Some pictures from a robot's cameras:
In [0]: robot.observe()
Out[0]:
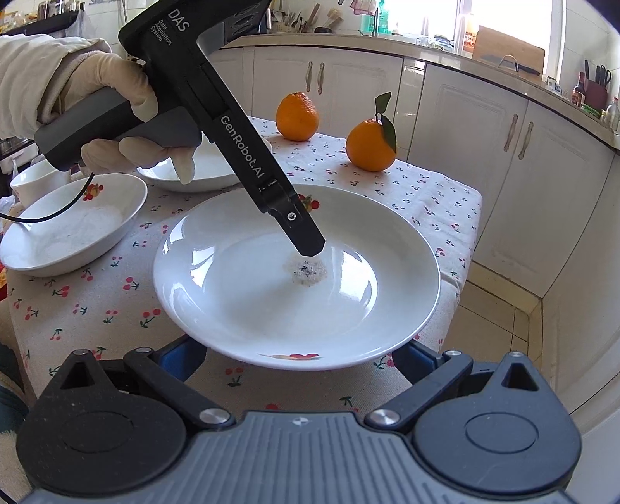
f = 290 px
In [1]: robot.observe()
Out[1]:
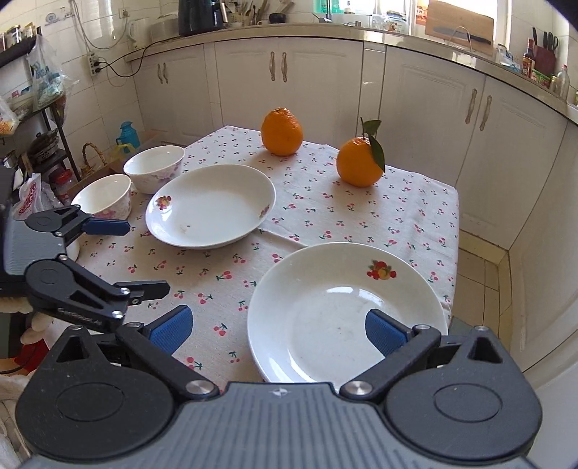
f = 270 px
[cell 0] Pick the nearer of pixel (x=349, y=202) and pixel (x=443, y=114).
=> pixel (x=349, y=202)
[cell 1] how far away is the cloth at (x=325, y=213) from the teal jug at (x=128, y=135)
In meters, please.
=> 1.681
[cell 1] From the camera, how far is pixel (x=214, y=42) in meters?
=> 1.039
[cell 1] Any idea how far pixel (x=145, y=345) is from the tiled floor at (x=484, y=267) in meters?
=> 1.345
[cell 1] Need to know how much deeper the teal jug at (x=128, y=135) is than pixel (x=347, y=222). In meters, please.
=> 1.108
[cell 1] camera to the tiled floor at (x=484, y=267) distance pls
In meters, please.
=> 0.982
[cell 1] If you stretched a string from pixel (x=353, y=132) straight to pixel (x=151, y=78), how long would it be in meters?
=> 1.383
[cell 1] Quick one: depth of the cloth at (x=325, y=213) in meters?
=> 0.384
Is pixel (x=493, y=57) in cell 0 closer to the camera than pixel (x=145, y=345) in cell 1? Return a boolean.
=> false
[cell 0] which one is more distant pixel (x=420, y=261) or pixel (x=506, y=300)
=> pixel (x=506, y=300)
